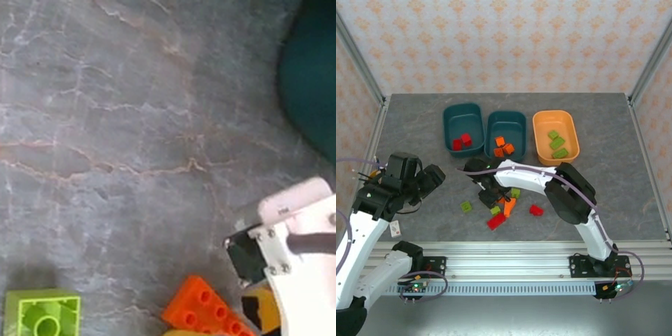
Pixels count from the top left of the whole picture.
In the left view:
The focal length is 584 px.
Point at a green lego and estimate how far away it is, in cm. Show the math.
Pixel: (42, 327)
Edges: (3, 327), (80, 327)
Size in pixels = 80 - 3 = 77 px
True size ≈ 3.7 cm
Distance = focal length × true size / size in pixels = 584 × 3.7 / 77 = 28.1 cm
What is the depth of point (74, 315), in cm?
28.4
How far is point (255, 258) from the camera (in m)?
0.243
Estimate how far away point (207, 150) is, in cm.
34.9
